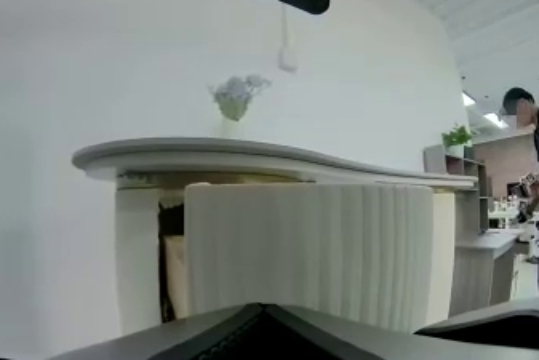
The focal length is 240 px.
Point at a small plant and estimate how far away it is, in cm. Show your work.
Location: (232, 95)
Edges: (219, 106), (269, 81)
Size in pixels = √((269 − 219)² + (106 − 81)²) = 56 px
True size ≈ 16.7 cm
Distance = focal length × true size / size in pixels = 240 × 16.7 / 56 = 71.6 cm
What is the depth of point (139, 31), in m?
0.809
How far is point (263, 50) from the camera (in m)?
1.014
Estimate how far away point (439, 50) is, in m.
1.772
